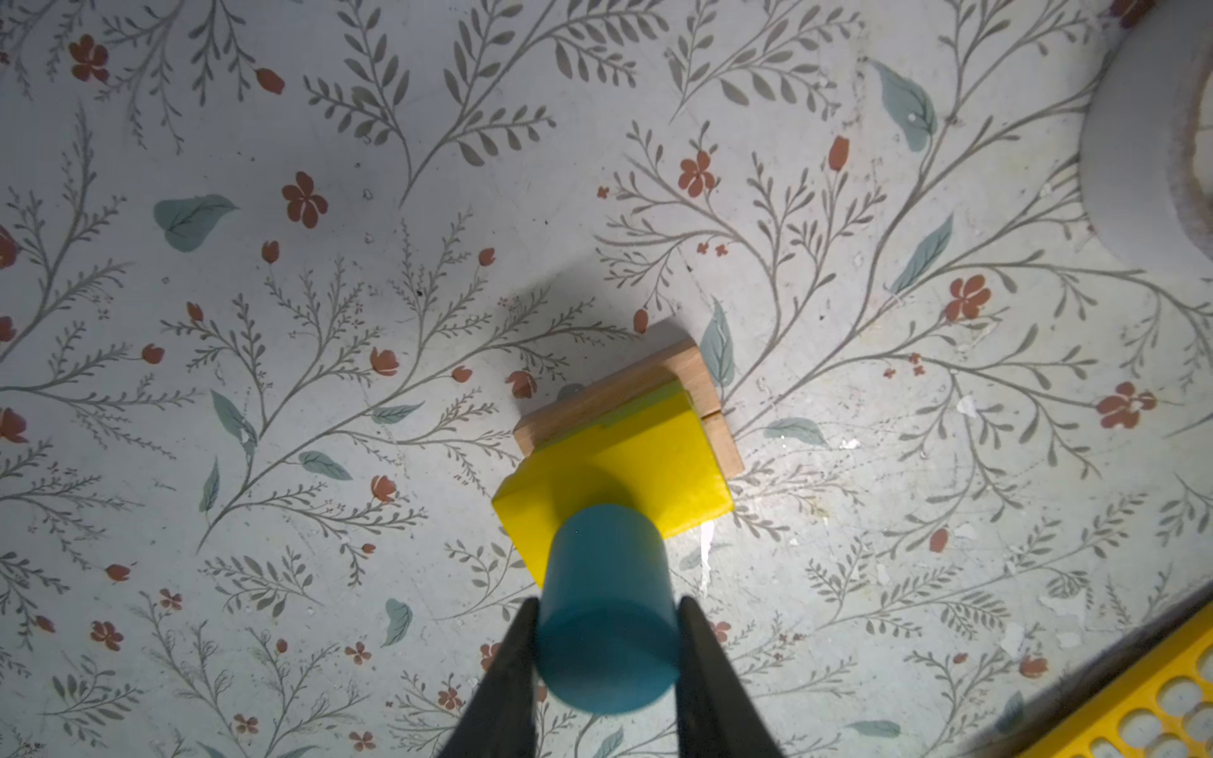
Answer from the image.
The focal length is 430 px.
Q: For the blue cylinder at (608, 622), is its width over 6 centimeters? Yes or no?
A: no
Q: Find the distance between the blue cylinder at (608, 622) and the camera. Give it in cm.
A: Estimated at 7.8 centimeters.
